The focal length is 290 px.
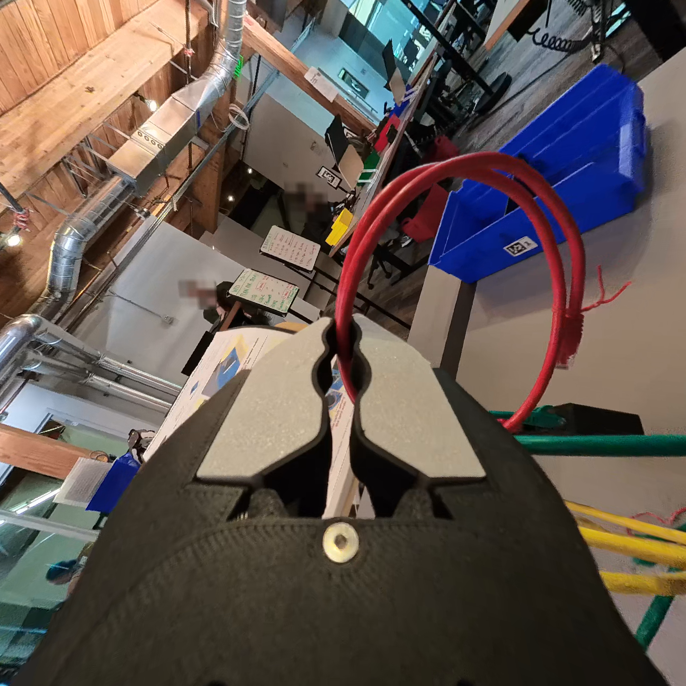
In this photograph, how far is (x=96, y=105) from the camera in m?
2.568

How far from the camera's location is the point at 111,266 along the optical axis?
3775mm

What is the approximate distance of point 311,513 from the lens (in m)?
0.323

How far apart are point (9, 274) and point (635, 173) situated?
15.295 ft

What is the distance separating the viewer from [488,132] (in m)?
2.725

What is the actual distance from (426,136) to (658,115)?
363.6 cm

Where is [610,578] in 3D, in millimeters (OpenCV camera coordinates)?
(99, 87, 106)

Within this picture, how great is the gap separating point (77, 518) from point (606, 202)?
550.0 centimetres

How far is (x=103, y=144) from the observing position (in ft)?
10.574

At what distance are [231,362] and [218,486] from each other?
1.552 feet

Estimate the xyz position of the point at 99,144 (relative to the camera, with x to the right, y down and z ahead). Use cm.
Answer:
(-270.2, -219.5, 318.9)

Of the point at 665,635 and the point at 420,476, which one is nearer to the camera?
the point at 420,476

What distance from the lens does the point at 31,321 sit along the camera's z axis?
2257 millimetres

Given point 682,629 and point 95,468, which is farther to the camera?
point 95,468

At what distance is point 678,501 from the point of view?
8.99 inches

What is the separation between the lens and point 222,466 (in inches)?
2.55

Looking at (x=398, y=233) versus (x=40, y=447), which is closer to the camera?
(x=40, y=447)
